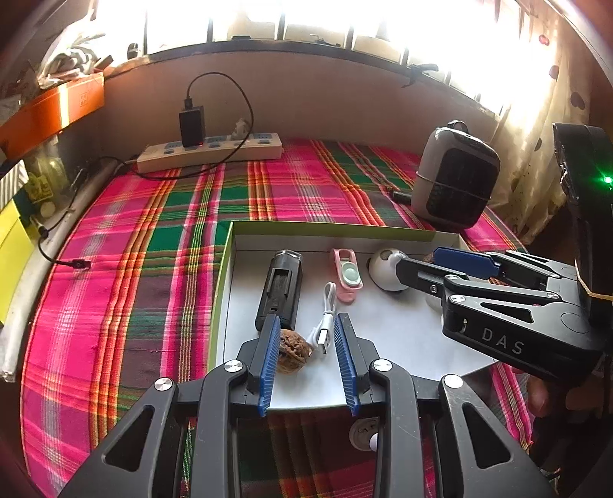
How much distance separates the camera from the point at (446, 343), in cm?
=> It's roughly 17.1 cm from the lens.
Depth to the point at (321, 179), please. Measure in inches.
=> 13.2 in or so.
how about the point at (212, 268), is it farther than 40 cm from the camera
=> No.
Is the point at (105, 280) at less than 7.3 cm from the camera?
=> No.
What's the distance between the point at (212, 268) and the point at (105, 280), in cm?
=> My estimate is 11.7 cm.
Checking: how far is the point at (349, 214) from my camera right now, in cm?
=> Around 27.8 cm.
